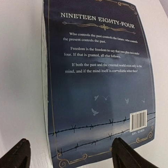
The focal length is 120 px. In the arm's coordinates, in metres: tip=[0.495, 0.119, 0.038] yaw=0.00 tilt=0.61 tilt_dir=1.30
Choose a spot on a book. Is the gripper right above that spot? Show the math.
Book: pixel (103, 88)
Spot straight below the gripper: (71, 138)
Error right in the picture: about 0.033 m
Error up in the picture: about 0.051 m
Picture right, in the arm's axes = (cos(yaw), sin(yaw)) = (cos(0.00), sin(0.00)) = (1.000, 0.000)
Picture up, in the arm's axes = (-sin(yaw), cos(yaw)) = (0.000, 1.000)
Move = error right * picture right + error up * picture up = 0.033 * (1.000, 0.000) + 0.051 * (0.000, 1.000) = (0.033, 0.051) m
New position = tip + move = (0.495, 0.119) + (0.033, 0.051) = (0.528, 0.170) m
Distance to move = sqrt(0.033^2 + 0.051^2) = 0.061 m
Lined up (within 0.02 m)? 0.061 >= 0.02, so no
